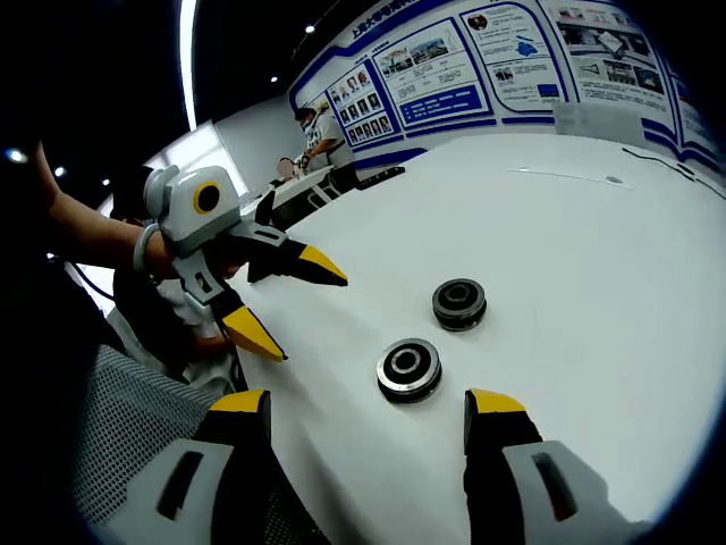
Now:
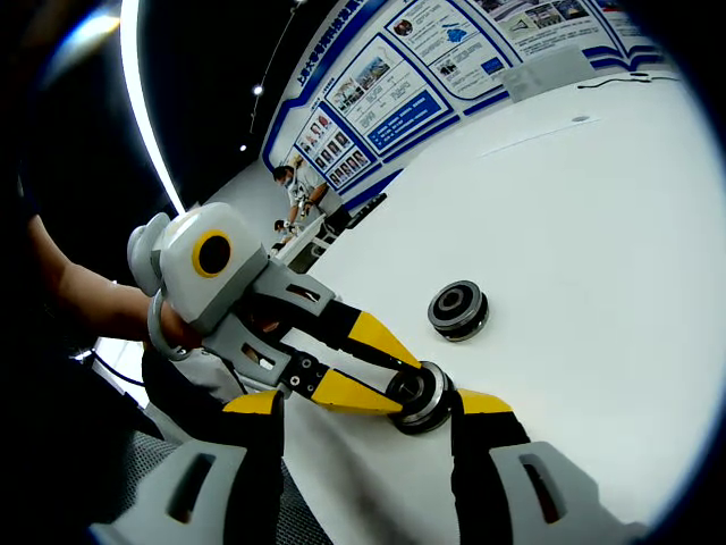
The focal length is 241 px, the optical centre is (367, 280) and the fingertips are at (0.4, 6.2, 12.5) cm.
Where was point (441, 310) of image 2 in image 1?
[447, 299]
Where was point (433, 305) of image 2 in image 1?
[439, 293]
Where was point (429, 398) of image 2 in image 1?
[421, 374]
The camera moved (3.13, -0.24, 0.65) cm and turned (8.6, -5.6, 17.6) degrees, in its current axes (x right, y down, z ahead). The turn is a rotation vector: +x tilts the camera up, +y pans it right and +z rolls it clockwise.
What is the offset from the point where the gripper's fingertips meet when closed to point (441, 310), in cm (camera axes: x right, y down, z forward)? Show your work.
In image 1: (447, 299)
Lens distortion: small
Corrected for the turn = (447, 299) rotated by (-8.6, 5.6, -17.6) degrees = (483, 306)
Parallax in x = 483 - 441 = 42 px
Pixels from centre = 483 - 367 = 116 px
Depth = (focal length · move right - pixels from centre · move ahead) / parallax = (241 · 3.13 - 116 · 0.65) / 42 = (754.33 - 75.4) / 42 = 678.93 / 42 = 16.2 cm
Right of the camera ≈ 5.2 cm
Down from the camera ≈ 2.1 cm
Offset = (right, down, depth) - fingertips = (5.2, 2.1, 16.2) - (0.4, 6.2, 12.5) = (4.8, -4.1, 3.7) cm
Would the fingertips close on that exact spot? no
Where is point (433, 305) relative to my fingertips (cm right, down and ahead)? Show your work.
In image 1: (439, 293)
Lens distortion: small
Corrected for the turn = (439, 293) rotated by (-8.6, 5.6, -17.6) degrees = (473, 303)
Parallax in x = 473 - 433 = 40 px
Pixels from centre = 473 - 367 = 106 px
Depth = (focal length · move right - pixels from centre · move ahead) / parallax = (241 · 3.13 - 106 · 0.65) / 40 = (754.33 - 68.9) / 40 = 685.43 / 40 = 17.1 cm
Right of the camera = (x - centre x) · depth / focal length = (433 - 367) · 17.1 / 241 = 4.7 cm
Down from the camera = (y - centre y) · depth / focal length = (305 - 280) · 17.1 / 241 = 1.8 cm
Offset = (right, down, depth) - fingertips = (4.7, 1.8, 17.1) - (0.4, 6.2, 12.5) = (4.3, -4.4, 4.6) cm
Would the fingertips close on that exact spot? no
